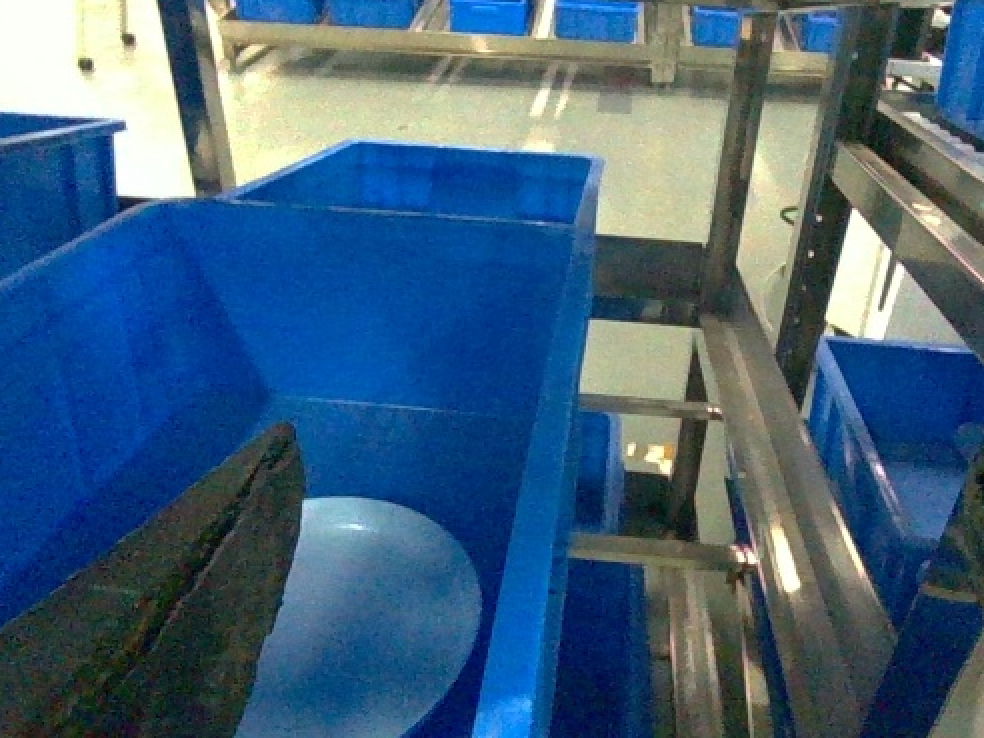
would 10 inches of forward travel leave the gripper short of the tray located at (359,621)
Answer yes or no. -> no
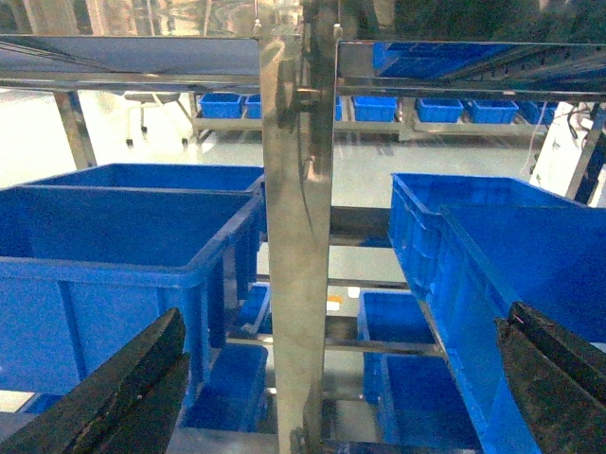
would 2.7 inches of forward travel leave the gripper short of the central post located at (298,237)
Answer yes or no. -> yes
